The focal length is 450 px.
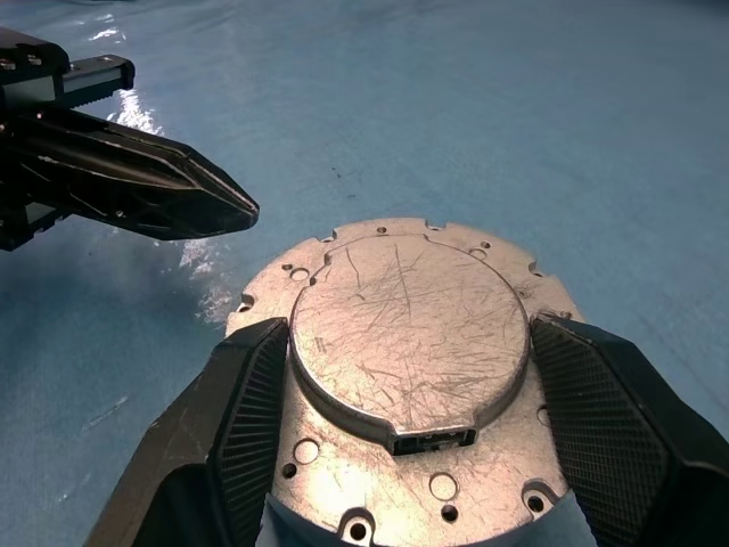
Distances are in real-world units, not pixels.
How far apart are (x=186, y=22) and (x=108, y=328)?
1.188 feet

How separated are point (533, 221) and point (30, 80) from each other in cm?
20.2

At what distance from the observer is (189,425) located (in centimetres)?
6.5

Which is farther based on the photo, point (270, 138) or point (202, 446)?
point (270, 138)

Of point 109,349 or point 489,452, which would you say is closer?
point 489,452

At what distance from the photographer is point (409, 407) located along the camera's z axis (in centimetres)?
8.4

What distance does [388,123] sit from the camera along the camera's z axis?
274 mm

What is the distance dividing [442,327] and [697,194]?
7.88 inches

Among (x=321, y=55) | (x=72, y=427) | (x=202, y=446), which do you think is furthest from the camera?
(x=321, y=55)

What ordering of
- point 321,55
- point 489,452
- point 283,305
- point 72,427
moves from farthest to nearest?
point 321,55, point 72,427, point 283,305, point 489,452

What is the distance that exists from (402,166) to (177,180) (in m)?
0.138

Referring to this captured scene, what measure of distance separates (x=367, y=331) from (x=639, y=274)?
14.8cm

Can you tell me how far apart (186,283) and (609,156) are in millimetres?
230

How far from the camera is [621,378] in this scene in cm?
7.1

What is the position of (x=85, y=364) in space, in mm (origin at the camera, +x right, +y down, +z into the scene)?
(-99, 33, 162)

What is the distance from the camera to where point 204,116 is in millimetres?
288

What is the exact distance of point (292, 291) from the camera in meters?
0.116

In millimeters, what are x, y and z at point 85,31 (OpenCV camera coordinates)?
(-256, -228, 417)

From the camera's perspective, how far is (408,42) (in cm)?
35.9

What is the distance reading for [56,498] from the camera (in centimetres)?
13.1

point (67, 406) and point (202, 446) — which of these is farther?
point (67, 406)

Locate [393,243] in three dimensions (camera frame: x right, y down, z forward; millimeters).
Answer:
(9, -8, 121)

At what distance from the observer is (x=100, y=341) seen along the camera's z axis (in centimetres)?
16.8
